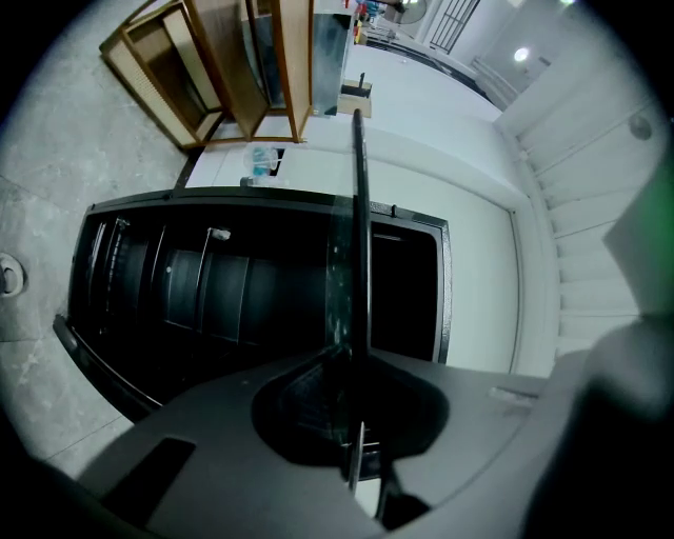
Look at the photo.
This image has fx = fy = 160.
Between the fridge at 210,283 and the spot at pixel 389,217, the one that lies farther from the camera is the fridge at 210,283.
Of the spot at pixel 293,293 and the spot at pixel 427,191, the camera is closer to the spot at pixel 293,293.
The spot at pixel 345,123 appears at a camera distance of 68.1 centimetres.
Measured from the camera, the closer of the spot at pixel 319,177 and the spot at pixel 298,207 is the spot at pixel 298,207.
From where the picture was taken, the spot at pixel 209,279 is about 43.6 centimetres away.
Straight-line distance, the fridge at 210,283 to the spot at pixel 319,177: 75.2 centimetres.
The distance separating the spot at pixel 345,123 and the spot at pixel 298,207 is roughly 84.0 centimetres.
